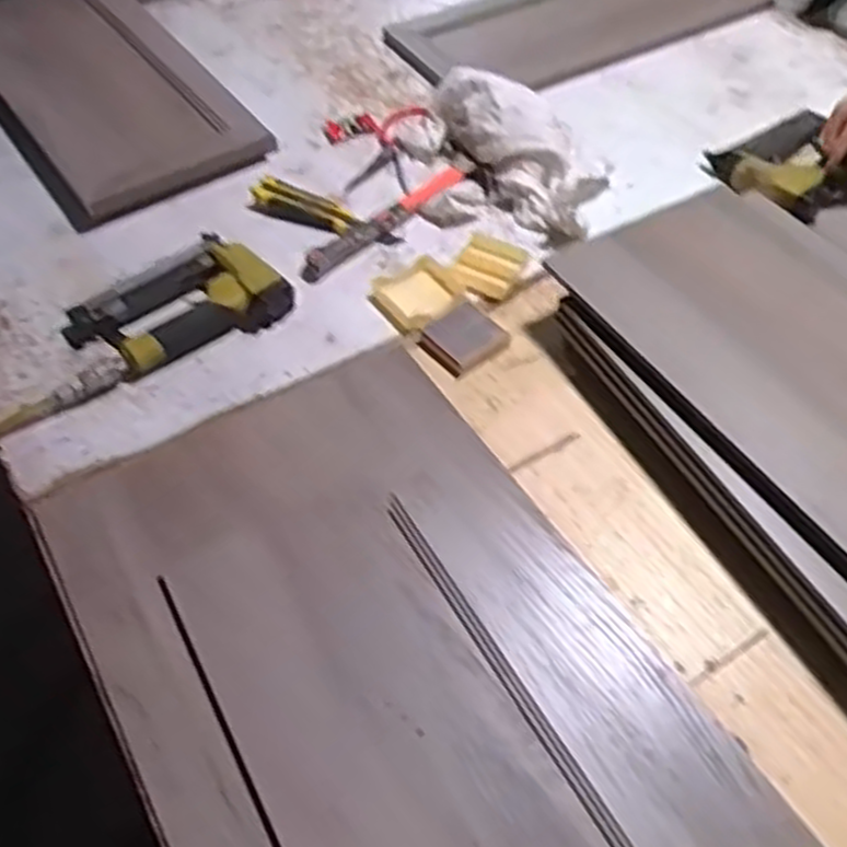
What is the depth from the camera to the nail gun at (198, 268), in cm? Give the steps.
Opposite edges: (76, 350), (253, 252)
Actual size across the view ≈ 20.3 cm
Apparent size = sqrt((253 - 76)^2 + (350 - 252)^2) = 202 px
Focal length ≈ 870 px
Distance = focal length * actual size / apparent size = 870 * 20.3 / 202 = 87.4 cm
